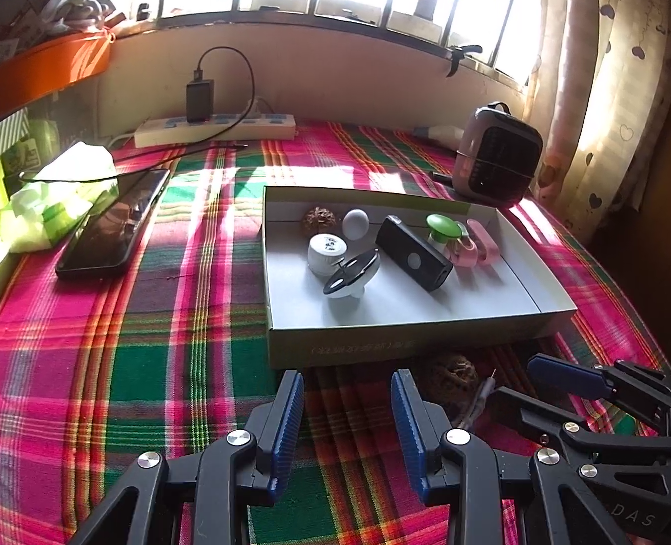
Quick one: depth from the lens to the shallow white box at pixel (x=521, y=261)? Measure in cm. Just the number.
26.4

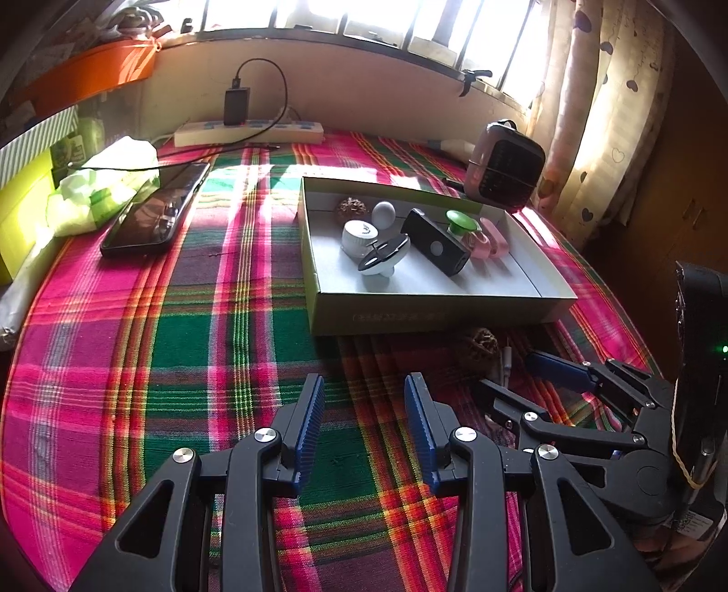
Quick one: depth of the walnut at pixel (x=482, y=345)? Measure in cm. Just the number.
15.6

